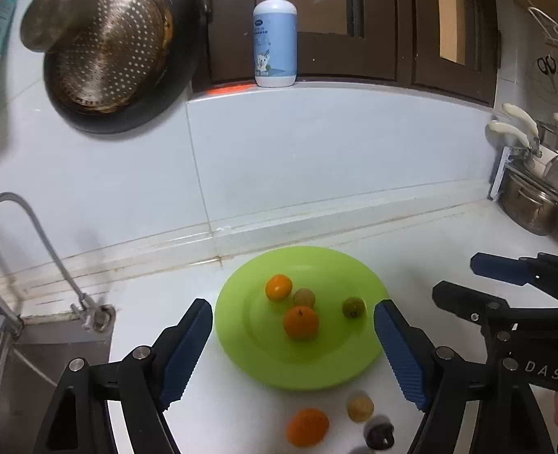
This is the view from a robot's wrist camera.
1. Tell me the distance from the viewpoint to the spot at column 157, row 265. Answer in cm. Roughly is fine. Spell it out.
Thirty-eight centimetres.
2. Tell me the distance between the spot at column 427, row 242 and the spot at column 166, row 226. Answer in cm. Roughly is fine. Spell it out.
Forty-five centimetres.
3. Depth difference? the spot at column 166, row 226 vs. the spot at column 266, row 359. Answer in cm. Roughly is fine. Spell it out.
Twelve centimetres.
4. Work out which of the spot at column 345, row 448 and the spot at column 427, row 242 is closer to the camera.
The spot at column 345, row 448.
